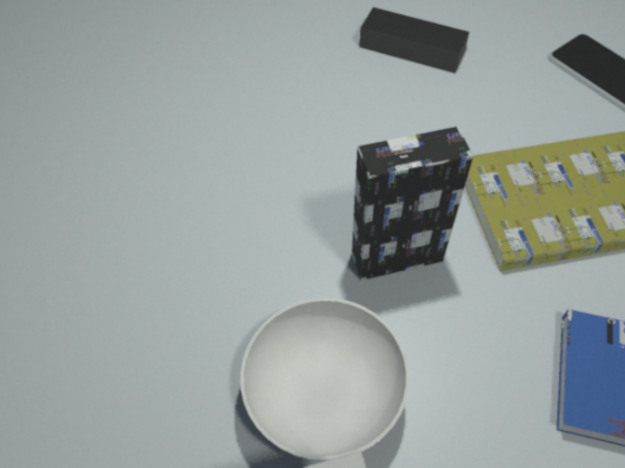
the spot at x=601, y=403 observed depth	557 mm
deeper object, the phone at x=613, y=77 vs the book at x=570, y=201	the phone
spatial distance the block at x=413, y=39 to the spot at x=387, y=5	126 mm
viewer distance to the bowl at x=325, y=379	594 mm
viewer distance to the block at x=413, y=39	819 mm
